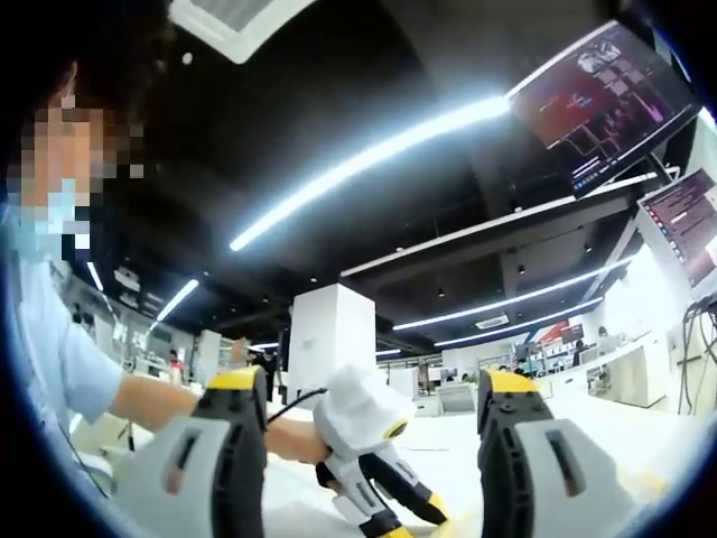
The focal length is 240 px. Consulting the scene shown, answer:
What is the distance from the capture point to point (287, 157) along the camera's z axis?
7.055ft

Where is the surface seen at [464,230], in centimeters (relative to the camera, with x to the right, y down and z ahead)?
(116.5, -51.8, 280.8)

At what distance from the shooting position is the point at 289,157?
7.082 feet

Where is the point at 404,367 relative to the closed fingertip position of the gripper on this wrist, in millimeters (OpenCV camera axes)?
(696, 2041, 4696)

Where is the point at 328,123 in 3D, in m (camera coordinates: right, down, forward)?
(-0.413, -1.388, 1.882)

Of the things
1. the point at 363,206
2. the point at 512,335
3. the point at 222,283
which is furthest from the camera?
the point at 512,335

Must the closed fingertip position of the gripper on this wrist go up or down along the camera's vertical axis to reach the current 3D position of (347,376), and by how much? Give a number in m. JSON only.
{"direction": "down", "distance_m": 0.030}

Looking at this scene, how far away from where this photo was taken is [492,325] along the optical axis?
498.3 centimetres

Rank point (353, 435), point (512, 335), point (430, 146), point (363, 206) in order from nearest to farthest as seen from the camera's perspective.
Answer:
point (353, 435) < point (430, 146) < point (363, 206) < point (512, 335)

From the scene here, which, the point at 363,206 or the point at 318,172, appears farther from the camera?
the point at 363,206

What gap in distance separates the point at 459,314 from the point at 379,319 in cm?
178.3

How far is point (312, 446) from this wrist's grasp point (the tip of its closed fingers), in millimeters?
128

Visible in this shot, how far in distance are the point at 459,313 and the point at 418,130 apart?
4183 mm

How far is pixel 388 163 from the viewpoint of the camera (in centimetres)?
228.4

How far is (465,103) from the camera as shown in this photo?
1649mm

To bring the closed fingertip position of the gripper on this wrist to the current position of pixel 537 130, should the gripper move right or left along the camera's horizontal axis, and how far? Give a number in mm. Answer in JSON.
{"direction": "right", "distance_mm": 389}

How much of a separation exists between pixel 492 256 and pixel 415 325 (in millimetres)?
2346

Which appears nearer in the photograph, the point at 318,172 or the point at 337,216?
the point at 318,172

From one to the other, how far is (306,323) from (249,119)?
2.964 m

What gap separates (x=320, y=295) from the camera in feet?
12.151

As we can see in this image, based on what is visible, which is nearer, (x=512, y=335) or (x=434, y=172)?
(x=434, y=172)

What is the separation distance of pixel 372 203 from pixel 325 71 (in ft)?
5.360

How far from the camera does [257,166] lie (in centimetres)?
219.0

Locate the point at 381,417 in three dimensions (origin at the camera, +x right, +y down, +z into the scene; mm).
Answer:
(7, 117, 163)

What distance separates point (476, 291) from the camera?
441.6 centimetres

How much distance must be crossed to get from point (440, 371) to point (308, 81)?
5.422 meters

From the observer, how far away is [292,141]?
2008 mm
